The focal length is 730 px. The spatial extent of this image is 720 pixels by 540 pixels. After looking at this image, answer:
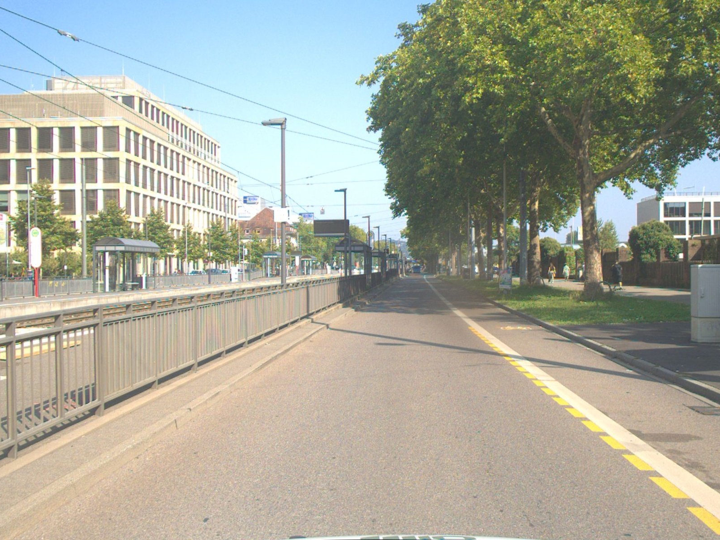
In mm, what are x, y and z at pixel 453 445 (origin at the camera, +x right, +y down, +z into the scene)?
(848, 1517, 6587)

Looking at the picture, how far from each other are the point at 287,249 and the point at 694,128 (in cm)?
1906

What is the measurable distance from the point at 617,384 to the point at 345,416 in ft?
15.3

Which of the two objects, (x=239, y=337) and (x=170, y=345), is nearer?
(x=170, y=345)

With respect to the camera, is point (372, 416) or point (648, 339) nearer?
point (372, 416)

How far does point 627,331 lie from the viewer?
56.8 ft

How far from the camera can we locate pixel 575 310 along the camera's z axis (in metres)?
23.7

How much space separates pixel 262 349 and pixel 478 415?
5.68 meters

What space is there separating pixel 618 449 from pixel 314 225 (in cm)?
2835

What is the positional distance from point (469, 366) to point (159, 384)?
5854mm

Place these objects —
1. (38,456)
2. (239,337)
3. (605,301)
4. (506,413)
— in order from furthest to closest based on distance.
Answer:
(605,301) → (239,337) → (506,413) → (38,456)

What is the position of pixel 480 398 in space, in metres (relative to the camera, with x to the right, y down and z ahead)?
(1.51, 1.54, 9.07)

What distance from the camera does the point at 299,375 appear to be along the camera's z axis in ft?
35.1

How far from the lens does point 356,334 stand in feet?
58.2

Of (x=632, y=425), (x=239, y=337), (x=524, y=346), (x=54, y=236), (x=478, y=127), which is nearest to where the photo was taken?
(x=632, y=425)

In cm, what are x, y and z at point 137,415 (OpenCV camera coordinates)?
(-213, 133, 705)

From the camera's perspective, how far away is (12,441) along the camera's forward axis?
556 centimetres

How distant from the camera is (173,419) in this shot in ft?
23.0

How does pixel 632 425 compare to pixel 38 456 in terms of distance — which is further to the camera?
pixel 632 425

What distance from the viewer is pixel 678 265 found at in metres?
41.6

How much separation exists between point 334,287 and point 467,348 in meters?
11.0

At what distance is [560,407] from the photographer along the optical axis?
844 cm

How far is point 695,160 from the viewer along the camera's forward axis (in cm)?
3262
